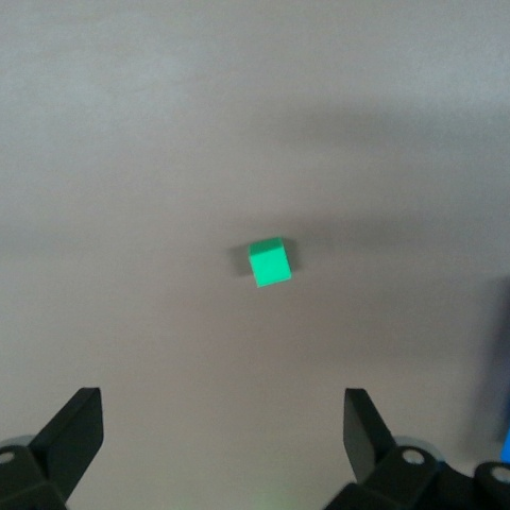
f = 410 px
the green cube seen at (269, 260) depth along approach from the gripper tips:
25 cm
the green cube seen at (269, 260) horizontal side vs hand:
right
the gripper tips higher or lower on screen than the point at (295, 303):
lower
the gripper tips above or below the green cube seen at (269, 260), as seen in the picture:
below
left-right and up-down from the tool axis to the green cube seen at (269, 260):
3 cm right / 4 cm up
